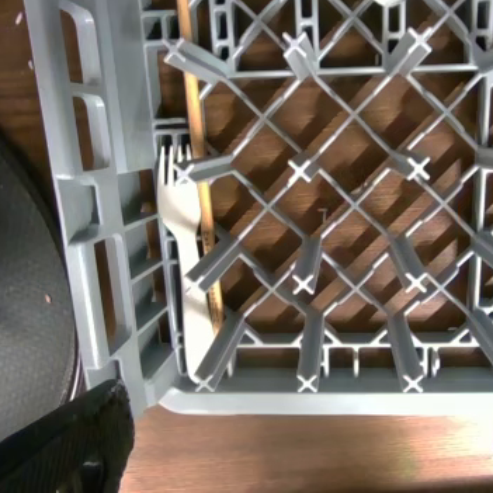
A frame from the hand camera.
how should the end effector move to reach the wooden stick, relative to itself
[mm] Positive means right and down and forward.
[-77, -79, +217]
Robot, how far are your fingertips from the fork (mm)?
212
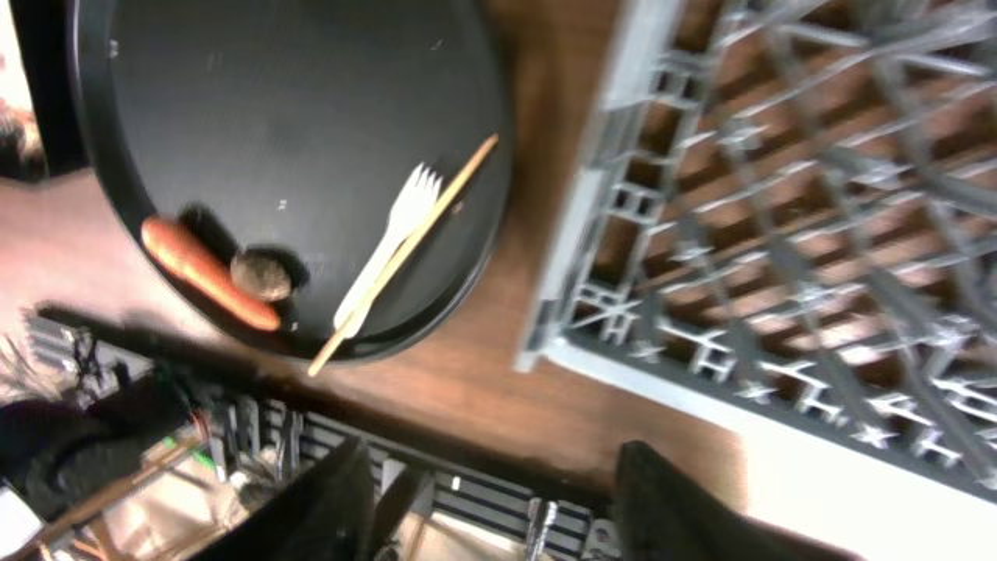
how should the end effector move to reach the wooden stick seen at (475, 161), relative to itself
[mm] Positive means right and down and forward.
[-14, -4, +261]
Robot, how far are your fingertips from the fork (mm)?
276
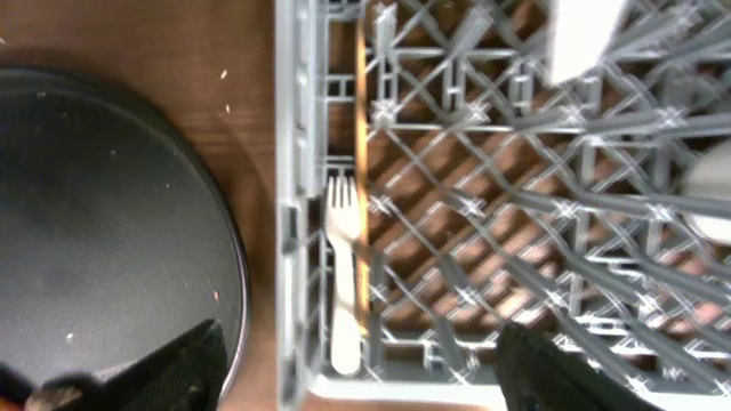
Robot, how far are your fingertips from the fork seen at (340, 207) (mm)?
197
